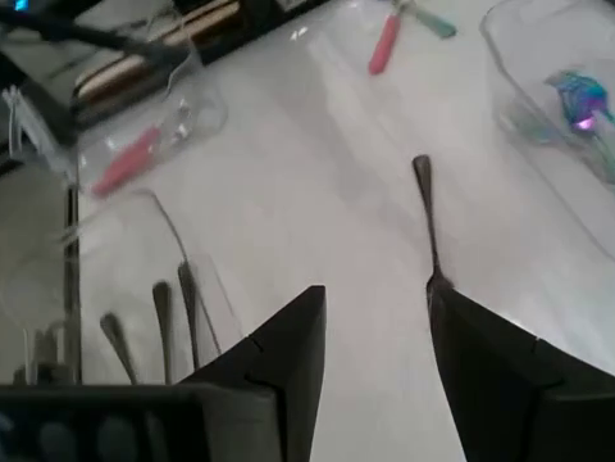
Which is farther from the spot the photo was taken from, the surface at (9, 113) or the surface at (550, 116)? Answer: The surface at (9, 113) is further.
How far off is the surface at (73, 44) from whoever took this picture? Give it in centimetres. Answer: 60.4 centimeters from the camera.
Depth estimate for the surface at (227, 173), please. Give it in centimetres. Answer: Maybe 54.0 centimeters.
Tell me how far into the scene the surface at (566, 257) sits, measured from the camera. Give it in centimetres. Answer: Maybe 34.1 centimeters.
